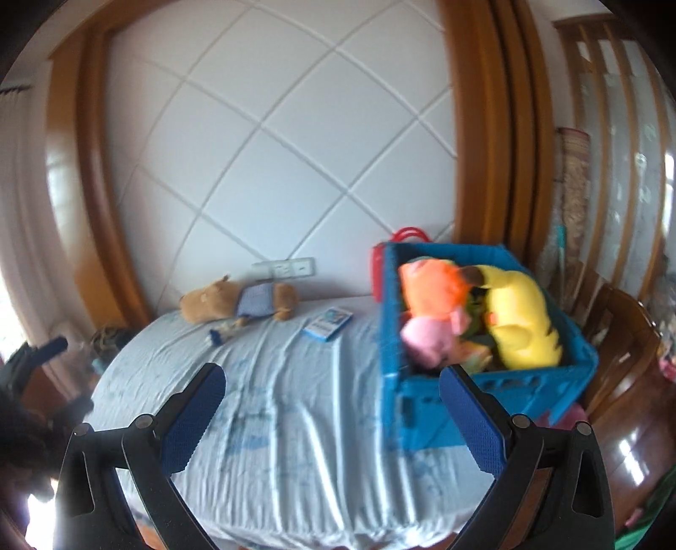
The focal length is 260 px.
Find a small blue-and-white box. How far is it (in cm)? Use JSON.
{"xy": [328, 324], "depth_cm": 97.2}
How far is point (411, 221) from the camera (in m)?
1.028
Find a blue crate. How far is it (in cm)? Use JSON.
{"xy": [517, 396], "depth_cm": 36.9}
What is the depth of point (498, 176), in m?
0.783
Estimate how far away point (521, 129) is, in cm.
67.3
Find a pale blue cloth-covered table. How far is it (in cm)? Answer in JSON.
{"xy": [296, 406], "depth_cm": 67.4}
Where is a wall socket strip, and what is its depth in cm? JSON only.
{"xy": [283, 268], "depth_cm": 110.0}
